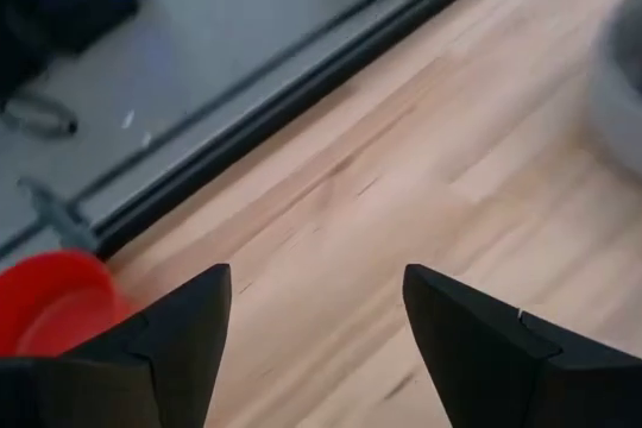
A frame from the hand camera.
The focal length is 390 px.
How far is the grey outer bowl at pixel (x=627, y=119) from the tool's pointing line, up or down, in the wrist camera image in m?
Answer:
Up 0.033 m
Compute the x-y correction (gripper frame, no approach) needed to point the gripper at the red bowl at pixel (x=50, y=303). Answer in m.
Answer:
Left 0.184 m, then down 0.101 m
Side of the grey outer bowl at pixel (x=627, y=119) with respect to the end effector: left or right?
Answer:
Right
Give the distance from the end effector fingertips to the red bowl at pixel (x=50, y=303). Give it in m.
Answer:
0.256 m
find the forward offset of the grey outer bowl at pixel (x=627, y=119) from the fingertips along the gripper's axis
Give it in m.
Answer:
0.135 m
